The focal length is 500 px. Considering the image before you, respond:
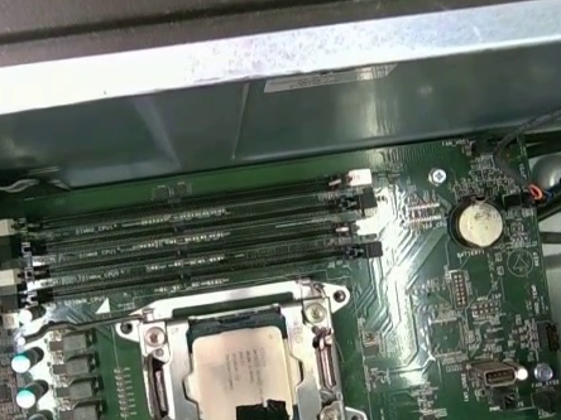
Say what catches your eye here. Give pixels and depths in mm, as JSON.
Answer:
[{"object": "cpu", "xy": [243, 367], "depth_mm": 208}]

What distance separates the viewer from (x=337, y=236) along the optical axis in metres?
0.222

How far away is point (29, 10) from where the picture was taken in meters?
0.068

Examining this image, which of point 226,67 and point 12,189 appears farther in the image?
point 12,189

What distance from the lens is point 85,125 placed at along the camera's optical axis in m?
0.133

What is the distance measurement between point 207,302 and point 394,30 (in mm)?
160

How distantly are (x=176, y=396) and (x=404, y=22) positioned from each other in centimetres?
17.9

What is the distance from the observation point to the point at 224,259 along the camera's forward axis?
0.217 metres

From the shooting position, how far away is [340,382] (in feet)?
0.713

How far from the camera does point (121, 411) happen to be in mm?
208

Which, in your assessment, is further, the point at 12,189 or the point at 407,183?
the point at 407,183

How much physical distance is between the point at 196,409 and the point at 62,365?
2.39 inches

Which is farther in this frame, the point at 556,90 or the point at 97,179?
the point at 97,179

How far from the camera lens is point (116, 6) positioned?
70 mm

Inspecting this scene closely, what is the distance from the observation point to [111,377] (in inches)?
8.22

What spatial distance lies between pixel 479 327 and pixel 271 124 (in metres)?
0.143

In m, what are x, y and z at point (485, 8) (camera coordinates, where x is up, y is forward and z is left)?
(0.030, 0.078, -0.030)

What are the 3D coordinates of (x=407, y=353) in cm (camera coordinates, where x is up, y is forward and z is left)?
(-6.4, 22.7, -5.6)
